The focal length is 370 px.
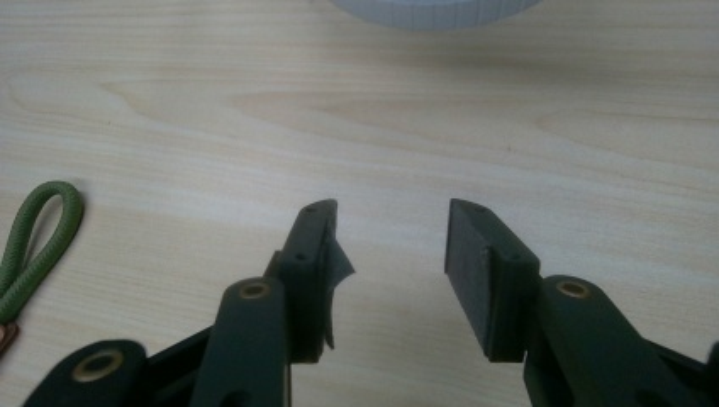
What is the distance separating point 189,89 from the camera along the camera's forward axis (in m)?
0.197

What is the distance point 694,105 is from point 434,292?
0.443ft

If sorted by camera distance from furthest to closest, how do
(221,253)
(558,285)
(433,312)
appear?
1. (221,253)
2. (433,312)
3. (558,285)

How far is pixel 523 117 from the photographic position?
0.539 ft

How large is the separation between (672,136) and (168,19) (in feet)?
0.858

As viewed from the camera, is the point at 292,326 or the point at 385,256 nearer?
the point at 292,326

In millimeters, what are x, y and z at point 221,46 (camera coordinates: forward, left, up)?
(202, 76, 86)

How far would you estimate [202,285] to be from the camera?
163mm

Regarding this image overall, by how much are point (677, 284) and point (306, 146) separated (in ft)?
0.523

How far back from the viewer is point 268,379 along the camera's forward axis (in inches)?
2.05

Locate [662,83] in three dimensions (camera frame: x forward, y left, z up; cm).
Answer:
(15.9, -13.2, 5.2)

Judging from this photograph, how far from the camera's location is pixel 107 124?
0.649 feet

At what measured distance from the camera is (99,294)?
0.553 feet

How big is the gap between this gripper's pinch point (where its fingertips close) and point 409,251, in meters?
0.045

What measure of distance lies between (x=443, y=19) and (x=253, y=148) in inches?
4.42

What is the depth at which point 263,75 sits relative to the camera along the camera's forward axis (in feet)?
0.630

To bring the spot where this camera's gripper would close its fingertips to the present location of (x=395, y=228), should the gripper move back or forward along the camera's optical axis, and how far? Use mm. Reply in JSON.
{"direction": "forward", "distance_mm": 45}

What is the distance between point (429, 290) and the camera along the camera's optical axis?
14.8 centimetres

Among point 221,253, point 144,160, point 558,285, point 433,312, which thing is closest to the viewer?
point 558,285

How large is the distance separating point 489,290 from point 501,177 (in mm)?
93

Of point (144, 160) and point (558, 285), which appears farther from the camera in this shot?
point (144, 160)

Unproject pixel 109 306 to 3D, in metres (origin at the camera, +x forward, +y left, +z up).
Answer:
(0.166, 0.113, -0.047)

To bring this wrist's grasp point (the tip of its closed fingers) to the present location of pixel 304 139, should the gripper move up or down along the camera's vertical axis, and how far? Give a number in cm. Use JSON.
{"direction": "up", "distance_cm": 3.7}

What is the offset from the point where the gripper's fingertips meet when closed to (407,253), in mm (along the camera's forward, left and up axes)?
(42, -12, -14)

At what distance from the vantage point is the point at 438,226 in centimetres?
15.5

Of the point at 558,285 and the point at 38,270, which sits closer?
the point at 558,285

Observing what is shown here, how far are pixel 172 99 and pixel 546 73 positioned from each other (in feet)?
0.619
